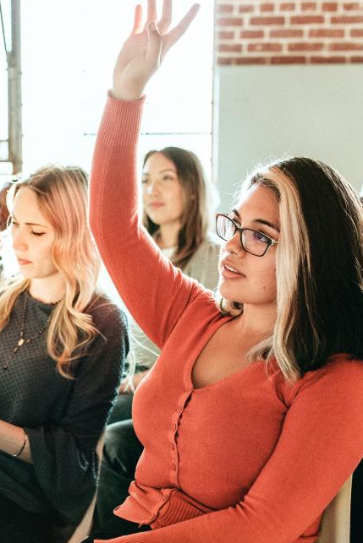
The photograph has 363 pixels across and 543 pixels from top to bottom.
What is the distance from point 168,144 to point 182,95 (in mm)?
1483

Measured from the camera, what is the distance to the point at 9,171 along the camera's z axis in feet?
15.4

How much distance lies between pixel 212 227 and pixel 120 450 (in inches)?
47.0

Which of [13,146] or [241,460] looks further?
[13,146]

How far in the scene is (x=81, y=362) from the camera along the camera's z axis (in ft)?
5.53

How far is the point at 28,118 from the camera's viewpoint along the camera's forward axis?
185 inches

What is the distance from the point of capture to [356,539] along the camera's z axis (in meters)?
1.79

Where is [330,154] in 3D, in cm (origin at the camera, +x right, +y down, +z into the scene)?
(88, -69, 416)

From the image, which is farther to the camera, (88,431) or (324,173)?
(88,431)

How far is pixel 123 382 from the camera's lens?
2638 millimetres

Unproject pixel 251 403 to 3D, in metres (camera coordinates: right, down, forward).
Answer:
(0.13, 0.24, 1.27)

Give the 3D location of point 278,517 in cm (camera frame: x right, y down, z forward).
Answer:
(16, 41, 116)

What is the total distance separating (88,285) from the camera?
1.78 metres

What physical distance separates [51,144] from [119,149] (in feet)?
11.4

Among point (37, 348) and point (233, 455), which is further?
point (37, 348)

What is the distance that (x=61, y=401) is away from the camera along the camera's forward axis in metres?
1.69

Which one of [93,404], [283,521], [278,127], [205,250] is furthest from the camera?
[278,127]

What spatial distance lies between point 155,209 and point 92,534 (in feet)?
6.05

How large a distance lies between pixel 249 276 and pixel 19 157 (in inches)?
143

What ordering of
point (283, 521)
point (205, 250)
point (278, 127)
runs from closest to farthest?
point (283, 521) < point (205, 250) < point (278, 127)

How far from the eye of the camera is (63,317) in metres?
1.73

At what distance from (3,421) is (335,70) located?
316 cm

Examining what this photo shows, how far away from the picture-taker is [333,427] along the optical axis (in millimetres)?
1162
